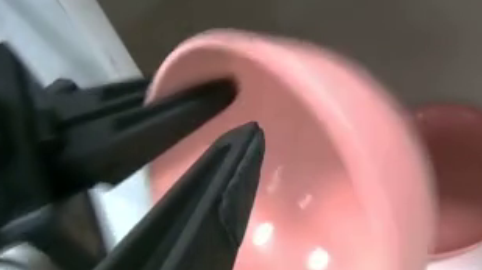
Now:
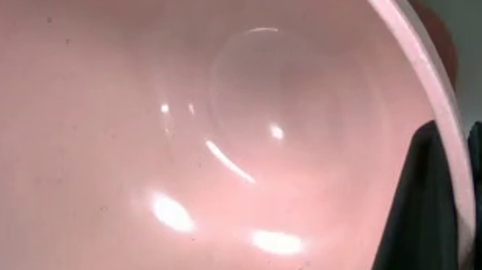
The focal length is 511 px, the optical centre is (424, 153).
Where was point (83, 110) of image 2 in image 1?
[332, 167]
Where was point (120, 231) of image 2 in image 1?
[337, 245]
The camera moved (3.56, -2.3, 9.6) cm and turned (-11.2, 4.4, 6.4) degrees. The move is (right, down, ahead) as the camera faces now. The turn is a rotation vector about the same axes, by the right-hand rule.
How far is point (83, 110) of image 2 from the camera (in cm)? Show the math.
In image 1: (332, 167)
Lens distortion: small
With the camera's turn undone = (332, 167) rotated by (11.2, -4.4, -6.4) degrees = (286, 79)
Shift in x = 286 - 83 = 203 px
Pixels from centre = 286 - 424 = -138 px
Depth = (focal length * move right - pixels from centre * move ahead) / shift = (511 * 3.56 - (-138) * 9.6) / 203 = (1819.16 - (-1324.8)) / 203 = 3143.96 / 203 = 15.5 cm
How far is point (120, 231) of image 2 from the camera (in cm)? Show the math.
In image 1: (337, 245)
Lens distortion: small
With the camera's turn undone = (337, 245) rotated by (11.2, -4.4, -6.4) degrees = (303, 156)
Shift in x = 303 - 120 = 183 px
Pixels from centre = 303 - 424 = -121 px
Depth = (focal length * move right - pixels from centre * move ahead) / shift = (511 * 3.56 - (-121) * 9.6) / 183 = (1819.16 - (-1161.6)) / 183 = 2980.76 / 183 = 16.3 cm
